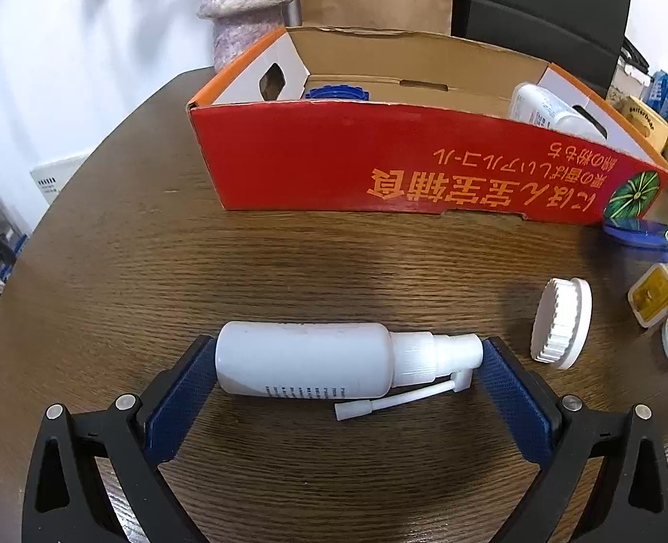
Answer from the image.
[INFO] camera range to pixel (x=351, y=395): 4 inches
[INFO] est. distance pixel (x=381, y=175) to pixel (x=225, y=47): 13 inches
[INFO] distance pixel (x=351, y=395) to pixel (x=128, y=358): 4 inches
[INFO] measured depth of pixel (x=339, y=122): 5 inches
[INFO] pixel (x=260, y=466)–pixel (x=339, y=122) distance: 6 inches
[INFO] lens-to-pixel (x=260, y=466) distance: 4 inches
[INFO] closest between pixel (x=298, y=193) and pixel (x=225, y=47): Pixel (x=298, y=193)
